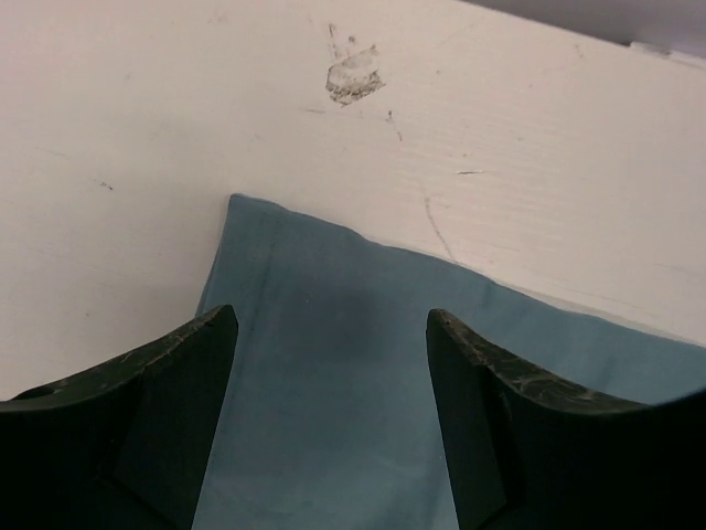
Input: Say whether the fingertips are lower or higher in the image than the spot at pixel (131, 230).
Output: lower
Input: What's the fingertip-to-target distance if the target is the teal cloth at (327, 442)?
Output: 73 millimeters
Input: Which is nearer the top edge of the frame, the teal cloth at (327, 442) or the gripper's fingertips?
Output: the gripper's fingertips
